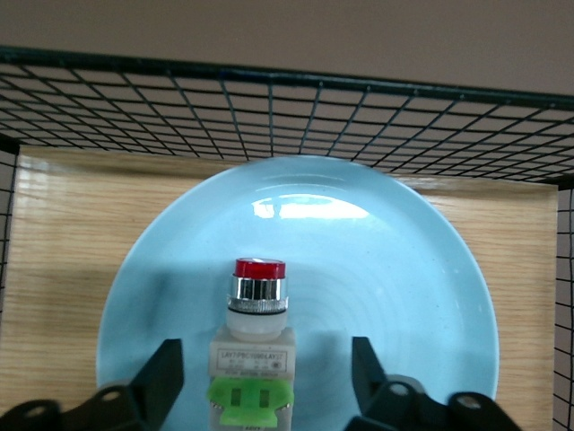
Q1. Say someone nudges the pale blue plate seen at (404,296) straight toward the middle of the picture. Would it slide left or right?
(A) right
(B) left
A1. (B) left

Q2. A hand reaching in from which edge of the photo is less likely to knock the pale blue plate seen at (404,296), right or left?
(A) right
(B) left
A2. (B) left

